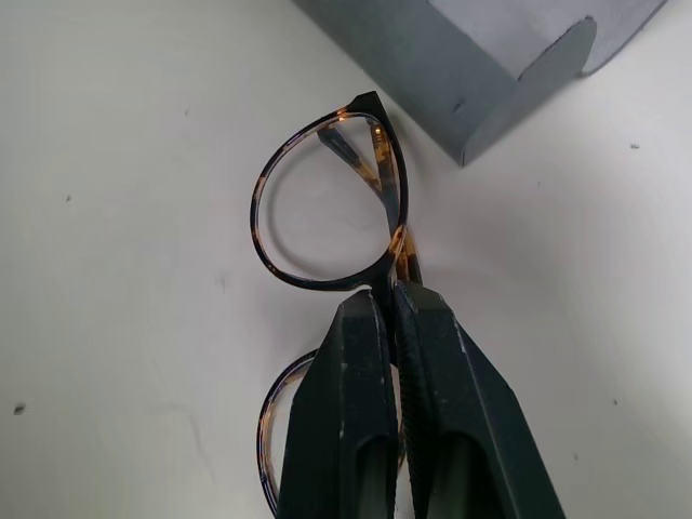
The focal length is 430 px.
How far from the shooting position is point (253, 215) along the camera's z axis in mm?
128

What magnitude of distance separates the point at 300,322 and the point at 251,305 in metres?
0.015

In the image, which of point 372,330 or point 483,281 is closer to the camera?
point 372,330

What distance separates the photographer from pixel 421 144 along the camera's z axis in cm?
13.1

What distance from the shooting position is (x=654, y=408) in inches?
4.29

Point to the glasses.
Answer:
(324, 216)

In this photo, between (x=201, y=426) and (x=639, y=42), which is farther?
(x=639, y=42)

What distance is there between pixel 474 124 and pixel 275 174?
0.060m

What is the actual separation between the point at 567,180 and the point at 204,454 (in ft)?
0.420

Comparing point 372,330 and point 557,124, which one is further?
point 557,124

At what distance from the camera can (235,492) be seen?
10.8cm

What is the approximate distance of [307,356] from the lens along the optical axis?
4.55 inches

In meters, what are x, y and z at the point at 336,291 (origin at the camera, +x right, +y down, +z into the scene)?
(-0.002, 0.009, 0.118)

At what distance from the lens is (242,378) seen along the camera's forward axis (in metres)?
0.116

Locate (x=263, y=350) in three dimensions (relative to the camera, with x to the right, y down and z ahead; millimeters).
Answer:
(-22, 25, 117)

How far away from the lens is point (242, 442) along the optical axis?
111mm

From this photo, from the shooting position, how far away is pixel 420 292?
0.283 ft

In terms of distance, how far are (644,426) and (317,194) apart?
4.19 inches
